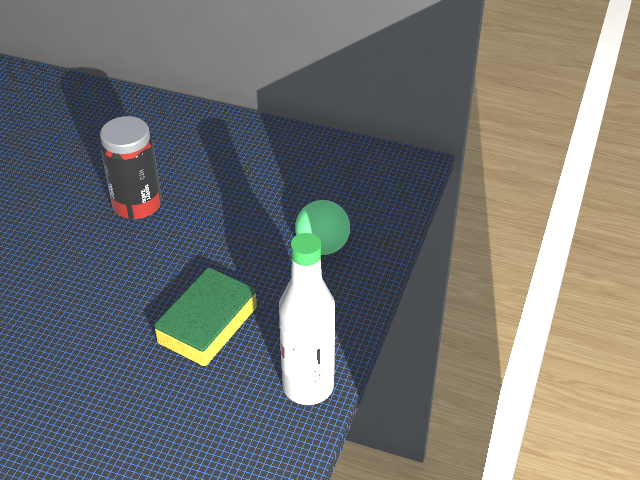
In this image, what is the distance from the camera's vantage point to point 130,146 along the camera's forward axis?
1.277 meters

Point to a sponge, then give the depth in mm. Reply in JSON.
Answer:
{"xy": [206, 316], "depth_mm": 1202}

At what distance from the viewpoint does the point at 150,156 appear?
4.296ft

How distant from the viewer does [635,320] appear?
2.312 m

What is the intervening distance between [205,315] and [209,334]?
3.0cm

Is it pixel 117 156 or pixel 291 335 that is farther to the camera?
pixel 117 156

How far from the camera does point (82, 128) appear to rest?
150.6 centimetres

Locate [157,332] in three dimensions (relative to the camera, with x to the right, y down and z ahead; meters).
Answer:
(-0.192, 0.109, 1.198)

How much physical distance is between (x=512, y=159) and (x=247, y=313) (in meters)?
1.623

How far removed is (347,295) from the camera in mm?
1270

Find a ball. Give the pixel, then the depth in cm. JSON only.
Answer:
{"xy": [324, 224], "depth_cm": 127.0}

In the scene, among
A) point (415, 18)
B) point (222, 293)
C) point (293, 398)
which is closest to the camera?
point (293, 398)

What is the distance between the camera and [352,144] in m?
1.479

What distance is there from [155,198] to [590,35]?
7.016ft

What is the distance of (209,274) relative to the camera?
125.0cm

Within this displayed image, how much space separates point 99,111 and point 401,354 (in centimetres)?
69.5

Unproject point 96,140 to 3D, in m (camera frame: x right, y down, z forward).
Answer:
(-0.328, -0.146, 1.486)

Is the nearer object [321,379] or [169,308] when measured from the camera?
[321,379]

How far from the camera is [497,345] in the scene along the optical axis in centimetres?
226.1
